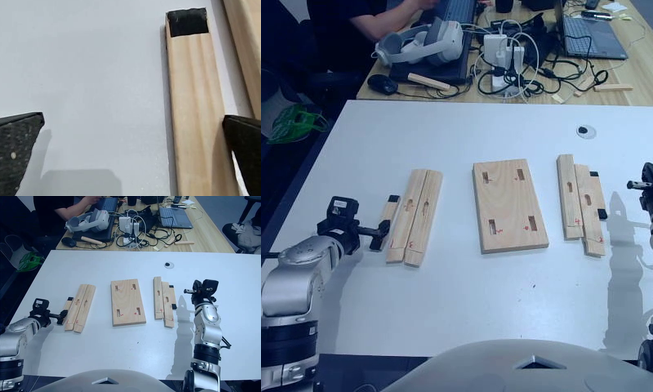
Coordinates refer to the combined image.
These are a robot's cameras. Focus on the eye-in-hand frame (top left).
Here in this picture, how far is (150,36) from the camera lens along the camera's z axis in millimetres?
146

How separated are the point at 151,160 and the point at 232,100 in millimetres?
62

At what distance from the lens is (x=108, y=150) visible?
0.114 meters

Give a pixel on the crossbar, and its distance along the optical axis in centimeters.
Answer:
[198,141], 9.5 centimeters

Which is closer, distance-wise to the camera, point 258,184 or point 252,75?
point 258,184

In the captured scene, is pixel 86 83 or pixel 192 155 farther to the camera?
pixel 86 83

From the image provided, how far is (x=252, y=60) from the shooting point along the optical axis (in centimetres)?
11.2

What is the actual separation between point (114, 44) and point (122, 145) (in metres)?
0.076

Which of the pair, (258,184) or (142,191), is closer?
(258,184)

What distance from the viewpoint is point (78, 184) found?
0.356ft

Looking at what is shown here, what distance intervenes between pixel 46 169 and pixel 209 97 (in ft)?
0.341

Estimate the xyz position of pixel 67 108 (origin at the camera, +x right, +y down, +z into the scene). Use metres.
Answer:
(-0.042, 0.007, 0.130)

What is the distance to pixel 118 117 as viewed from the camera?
0.400 ft

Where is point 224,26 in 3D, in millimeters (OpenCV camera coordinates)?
(68, -50, 142)

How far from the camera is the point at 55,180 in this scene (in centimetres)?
11.1

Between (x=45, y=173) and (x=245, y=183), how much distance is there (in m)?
0.105

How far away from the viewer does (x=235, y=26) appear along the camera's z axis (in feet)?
0.428

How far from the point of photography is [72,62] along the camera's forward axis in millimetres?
145
